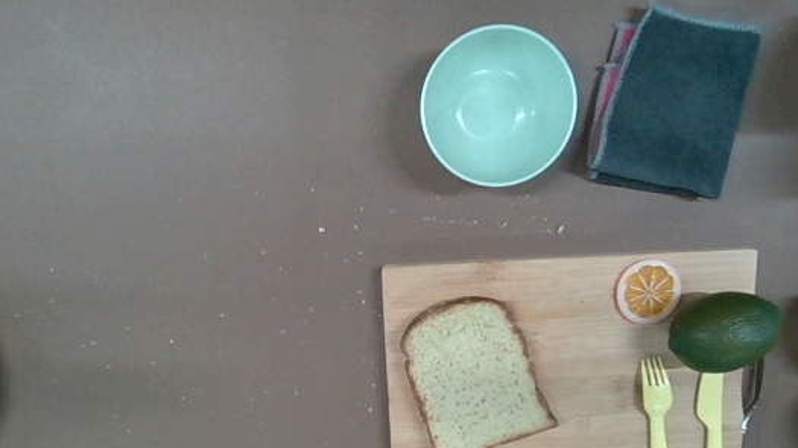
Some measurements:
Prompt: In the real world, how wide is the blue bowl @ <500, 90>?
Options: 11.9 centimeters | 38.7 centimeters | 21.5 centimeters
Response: 11.9 centimeters

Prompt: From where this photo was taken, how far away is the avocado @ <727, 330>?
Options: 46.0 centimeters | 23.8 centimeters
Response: 46.0 centimeters

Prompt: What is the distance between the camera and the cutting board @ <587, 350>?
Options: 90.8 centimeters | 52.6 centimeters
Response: 52.6 centimeters

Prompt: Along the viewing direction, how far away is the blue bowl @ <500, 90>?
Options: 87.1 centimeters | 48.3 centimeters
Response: 48.3 centimeters

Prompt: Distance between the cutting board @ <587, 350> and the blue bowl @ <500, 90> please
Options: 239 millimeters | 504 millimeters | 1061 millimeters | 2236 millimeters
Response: 239 millimeters

